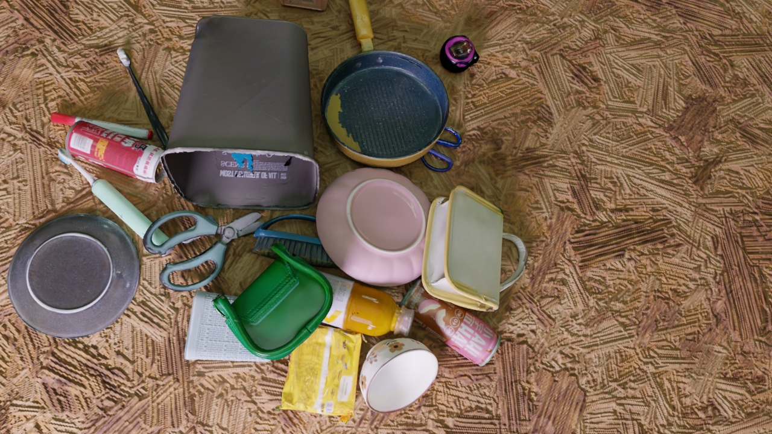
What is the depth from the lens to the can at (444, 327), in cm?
80.8
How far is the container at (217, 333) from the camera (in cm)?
76.0
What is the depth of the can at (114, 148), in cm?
80.8
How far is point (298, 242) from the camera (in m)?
0.784
